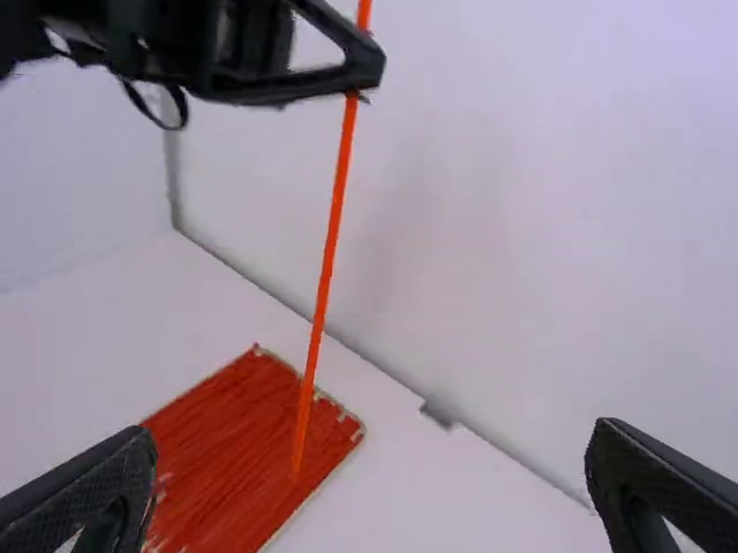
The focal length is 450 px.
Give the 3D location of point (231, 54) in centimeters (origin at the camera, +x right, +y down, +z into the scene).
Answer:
(-6.3, -10.3, 20.2)

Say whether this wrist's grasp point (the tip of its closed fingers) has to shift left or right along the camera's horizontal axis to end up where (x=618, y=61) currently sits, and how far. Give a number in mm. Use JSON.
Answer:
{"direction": "right", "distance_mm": 262}

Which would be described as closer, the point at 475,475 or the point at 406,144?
the point at 406,144

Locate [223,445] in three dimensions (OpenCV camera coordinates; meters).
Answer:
(-0.215, 0.239, 0.657)

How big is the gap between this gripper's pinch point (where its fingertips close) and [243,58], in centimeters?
18.4

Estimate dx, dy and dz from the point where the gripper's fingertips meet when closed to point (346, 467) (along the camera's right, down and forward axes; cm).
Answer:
(-3.7, 24.4, 58.4)

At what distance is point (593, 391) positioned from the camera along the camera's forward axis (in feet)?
2.10

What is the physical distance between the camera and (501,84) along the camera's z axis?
1.806 feet

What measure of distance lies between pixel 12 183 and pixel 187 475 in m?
0.56

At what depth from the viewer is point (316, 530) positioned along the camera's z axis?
23.56 inches

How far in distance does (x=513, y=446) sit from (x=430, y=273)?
33.1 cm

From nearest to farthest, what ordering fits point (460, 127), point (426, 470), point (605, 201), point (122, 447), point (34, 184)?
1. point (122, 447)
2. point (605, 201)
3. point (460, 127)
4. point (426, 470)
5. point (34, 184)

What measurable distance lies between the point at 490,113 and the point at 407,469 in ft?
1.73

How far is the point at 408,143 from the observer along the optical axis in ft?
2.15

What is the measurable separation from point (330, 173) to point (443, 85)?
248 millimetres

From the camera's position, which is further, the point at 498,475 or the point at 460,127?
the point at 498,475

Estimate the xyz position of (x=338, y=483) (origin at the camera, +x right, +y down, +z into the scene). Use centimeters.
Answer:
(-4.7, 29.4, 65.6)

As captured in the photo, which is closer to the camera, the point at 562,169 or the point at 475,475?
the point at 562,169

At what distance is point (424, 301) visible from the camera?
2.474 feet

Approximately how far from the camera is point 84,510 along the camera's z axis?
0.07 metres

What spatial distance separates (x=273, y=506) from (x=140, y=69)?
22.51 inches

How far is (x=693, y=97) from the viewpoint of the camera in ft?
1.48

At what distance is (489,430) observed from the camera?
30.80 inches

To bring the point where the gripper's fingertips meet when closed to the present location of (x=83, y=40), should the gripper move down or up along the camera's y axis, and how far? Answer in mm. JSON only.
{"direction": "up", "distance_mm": 157}

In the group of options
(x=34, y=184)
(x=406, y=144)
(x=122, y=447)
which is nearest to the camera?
(x=122, y=447)

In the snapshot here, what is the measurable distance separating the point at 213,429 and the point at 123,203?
53.7cm

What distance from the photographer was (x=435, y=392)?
32.33 inches
